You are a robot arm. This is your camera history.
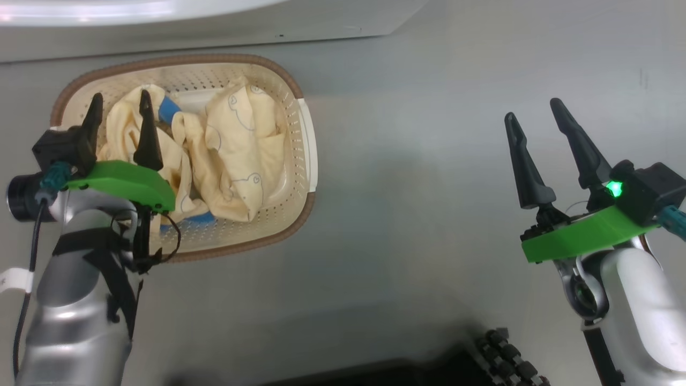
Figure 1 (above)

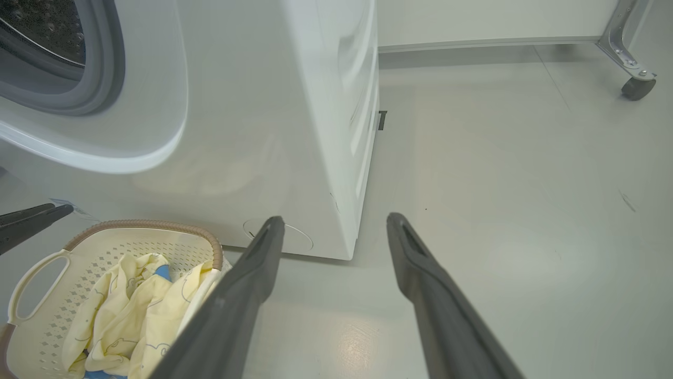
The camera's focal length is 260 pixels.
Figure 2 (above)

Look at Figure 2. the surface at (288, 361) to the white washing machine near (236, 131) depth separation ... 5.0 inches
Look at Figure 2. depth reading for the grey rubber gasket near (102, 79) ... 8.9 inches
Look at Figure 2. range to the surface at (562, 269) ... 14.4 inches
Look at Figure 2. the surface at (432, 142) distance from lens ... 22.6 inches
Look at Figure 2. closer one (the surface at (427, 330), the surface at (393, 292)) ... The surface at (427, 330)
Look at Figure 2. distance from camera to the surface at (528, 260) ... 15.1 inches
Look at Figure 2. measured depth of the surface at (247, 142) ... 9.0 inches
